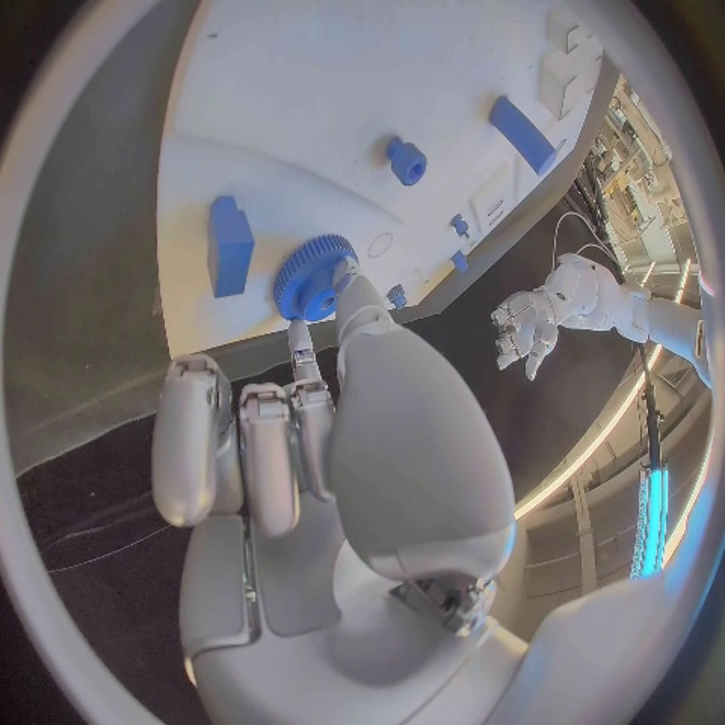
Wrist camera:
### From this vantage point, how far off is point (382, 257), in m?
0.18 m

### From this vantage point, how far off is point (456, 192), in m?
0.14 m

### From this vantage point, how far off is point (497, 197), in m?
0.17 m

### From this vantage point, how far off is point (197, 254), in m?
0.07 m

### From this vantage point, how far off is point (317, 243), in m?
0.11 m

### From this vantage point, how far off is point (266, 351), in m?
0.20 m

